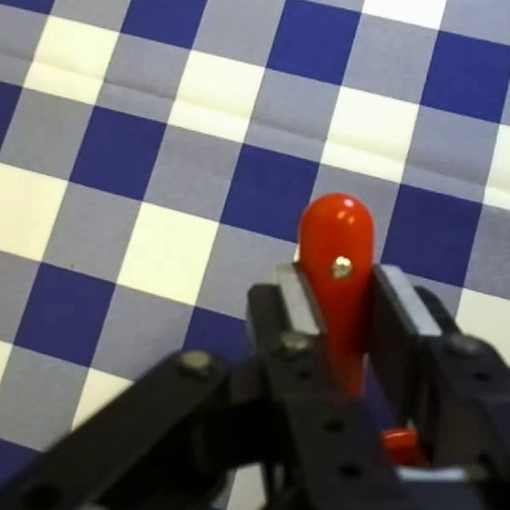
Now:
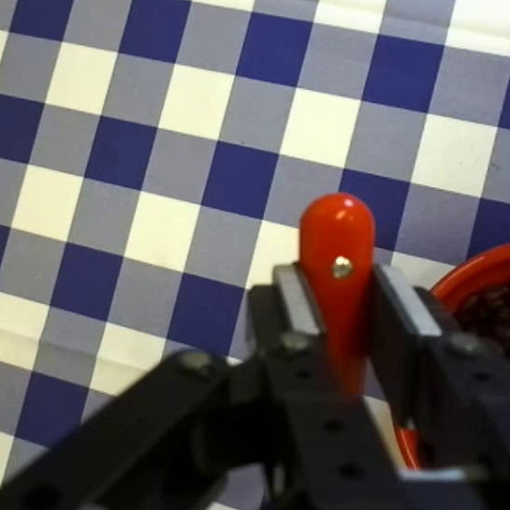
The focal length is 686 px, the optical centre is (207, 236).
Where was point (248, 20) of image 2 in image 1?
[89, 115]
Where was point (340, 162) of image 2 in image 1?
[190, 298]
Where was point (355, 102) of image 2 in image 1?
[212, 224]
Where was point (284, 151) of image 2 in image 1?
[122, 280]
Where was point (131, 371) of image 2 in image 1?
out of view
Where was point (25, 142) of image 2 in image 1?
out of view
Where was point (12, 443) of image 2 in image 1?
out of view
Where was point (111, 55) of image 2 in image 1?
out of view
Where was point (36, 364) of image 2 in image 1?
out of view
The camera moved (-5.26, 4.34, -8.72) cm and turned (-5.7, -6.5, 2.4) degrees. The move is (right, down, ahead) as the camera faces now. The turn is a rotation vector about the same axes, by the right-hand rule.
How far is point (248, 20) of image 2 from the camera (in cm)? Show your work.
Same point in image 1: (89, 115)
Lens distortion: small
Without the rotation = (89, 115) rotated by (5.7, 6.5, -2.4) degrees = (160, 49)
Disparity in x = 160 - 248 = -88 px
Pixels from centre = 160 - 207 = -47 px
Depth = (focal length * move right - pixels from centre * move ahead) / disparity = (686 * (-5.26) - (-47) * (-8.72)) / (-88) = (-3608.36 - 409.84) / (-88) = -4018.2 / (-88) = 45.7 cm
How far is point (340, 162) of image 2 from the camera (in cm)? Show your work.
Same point in image 1: (190, 298)
Lens distortion: small
Without the rotation = (190, 298) rotated by (5.7, 6.5, -2.4) degrees = (269, 229)
Disparity in x = 269 - 340 = -71 px
Pixels from centre = 269 - 207 = 62 px
Depth = (focal length * move right - pixels from centre * move ahead) / disparity = (686 * (-5.26) - 62 * (-8.72)) / (-71) = (-3608.36 - (-540.64)) / (-71) = -3067.72 / (-71) = 43.2 cm
